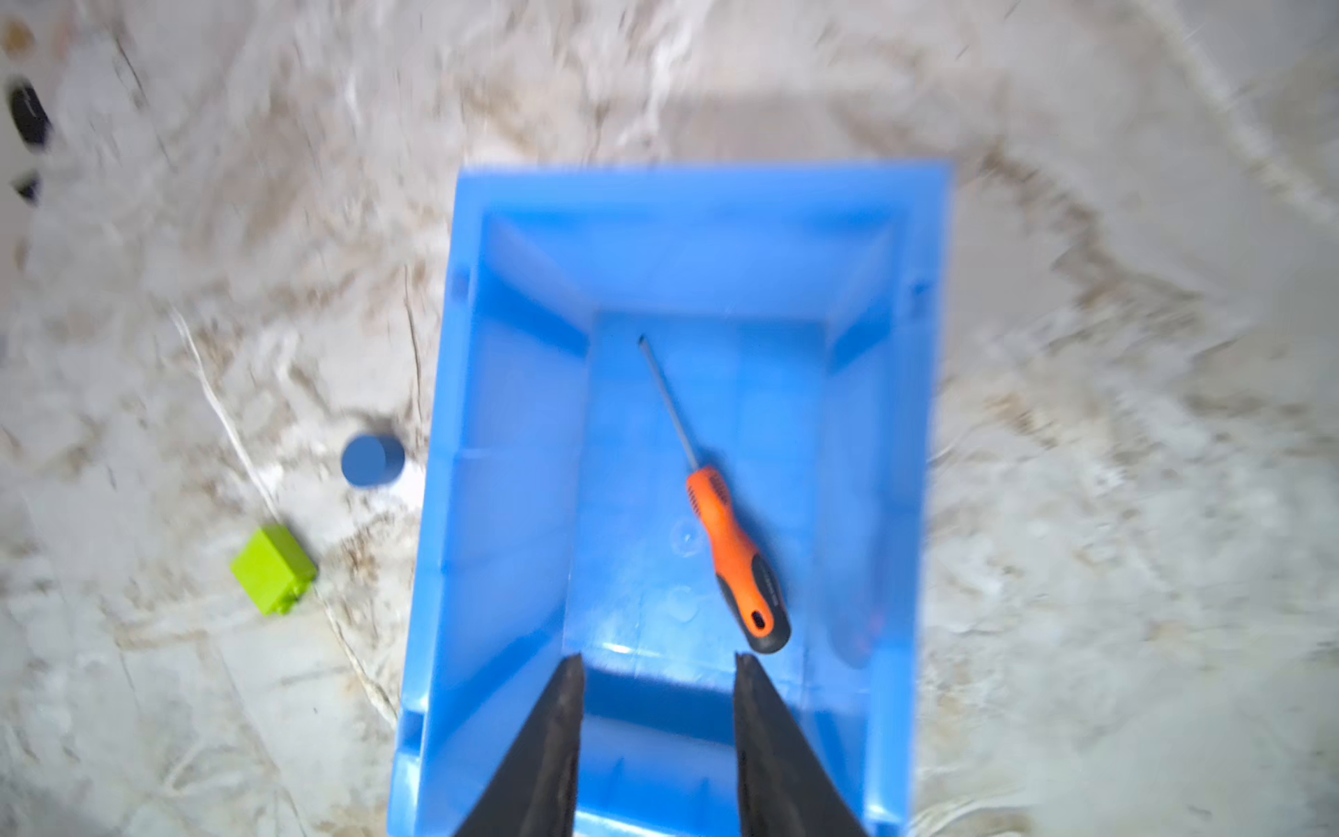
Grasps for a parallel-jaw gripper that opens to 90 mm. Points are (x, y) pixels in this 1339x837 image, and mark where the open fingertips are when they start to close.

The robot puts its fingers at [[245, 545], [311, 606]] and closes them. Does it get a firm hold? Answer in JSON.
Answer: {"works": true}

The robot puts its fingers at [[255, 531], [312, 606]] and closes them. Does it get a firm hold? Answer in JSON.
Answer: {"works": true}

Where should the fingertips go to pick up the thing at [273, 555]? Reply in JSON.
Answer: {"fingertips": [[268, 621], [296, 513]]}

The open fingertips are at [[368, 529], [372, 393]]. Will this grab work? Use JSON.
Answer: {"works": true}

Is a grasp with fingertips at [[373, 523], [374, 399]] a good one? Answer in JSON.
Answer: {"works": true}

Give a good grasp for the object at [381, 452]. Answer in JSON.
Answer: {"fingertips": [[379, 415], [379, 506]]}

